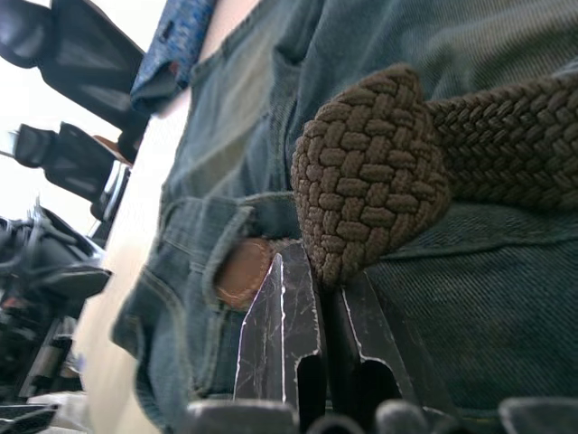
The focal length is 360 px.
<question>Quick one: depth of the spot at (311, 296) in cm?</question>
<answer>7.0 centimeters</answer>
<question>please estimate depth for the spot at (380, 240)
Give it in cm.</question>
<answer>7.1 centimeters</answer>
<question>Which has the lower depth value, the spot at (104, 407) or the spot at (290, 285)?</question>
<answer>The spot at (290, 285)</answer>
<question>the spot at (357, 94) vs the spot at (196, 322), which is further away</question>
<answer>The spot at (196, 322)</answer>
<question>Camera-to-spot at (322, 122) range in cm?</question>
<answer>7.4 centimeters</answer>
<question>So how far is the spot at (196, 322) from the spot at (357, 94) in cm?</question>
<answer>15.1 centimeters</answer>
